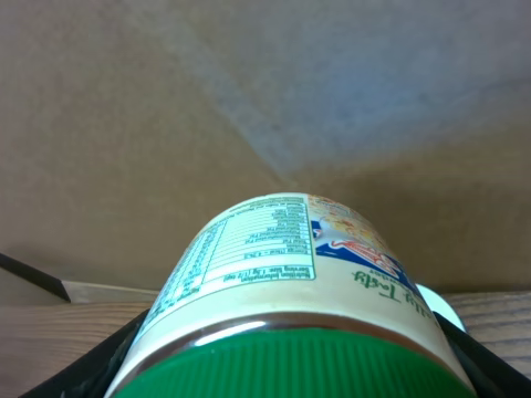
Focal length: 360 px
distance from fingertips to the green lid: 4.3 cm
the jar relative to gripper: Left by 0.1 cm; up by 2.8 cm; back by 2.6 cm
